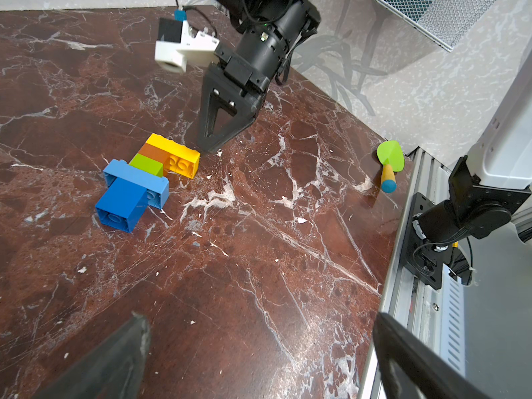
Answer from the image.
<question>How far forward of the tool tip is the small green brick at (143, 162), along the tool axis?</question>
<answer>7 inches</answer>
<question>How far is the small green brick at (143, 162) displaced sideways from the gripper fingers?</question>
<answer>5 inches to the left</answer>
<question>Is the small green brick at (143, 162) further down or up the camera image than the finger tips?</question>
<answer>up</answer>
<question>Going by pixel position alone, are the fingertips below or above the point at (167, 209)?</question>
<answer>below</answer>
